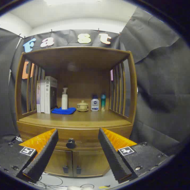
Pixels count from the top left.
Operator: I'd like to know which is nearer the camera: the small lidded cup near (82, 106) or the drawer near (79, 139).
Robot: The nearer one is the drawer.
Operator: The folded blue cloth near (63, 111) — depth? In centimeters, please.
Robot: Its depth is about 50.2 centimeters.
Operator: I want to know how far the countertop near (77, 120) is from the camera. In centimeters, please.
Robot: The camera is 40.1 centimeters from the countertop near (77, 120).
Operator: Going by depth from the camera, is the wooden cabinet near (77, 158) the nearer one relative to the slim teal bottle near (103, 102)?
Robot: yes
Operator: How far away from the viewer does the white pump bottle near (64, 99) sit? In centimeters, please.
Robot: Approximately 59.3 centimeters.
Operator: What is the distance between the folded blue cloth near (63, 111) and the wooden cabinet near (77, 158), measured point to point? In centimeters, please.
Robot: About 34.3 centimeters, straight-line.
